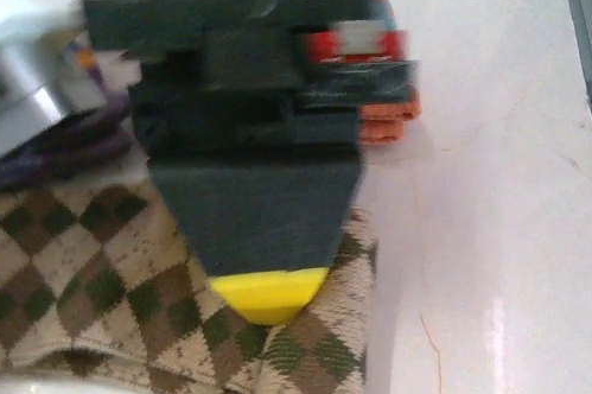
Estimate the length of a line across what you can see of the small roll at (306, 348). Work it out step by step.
Real size: about 3.2 cm
Opposite edges: (265, 344), (366, 354)
Size in pixels = sqrt((366 - 265)^2 + (354 - 344)^2) = 101 px
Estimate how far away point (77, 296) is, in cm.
16.2
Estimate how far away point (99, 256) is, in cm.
17.0
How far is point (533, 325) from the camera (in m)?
0.184
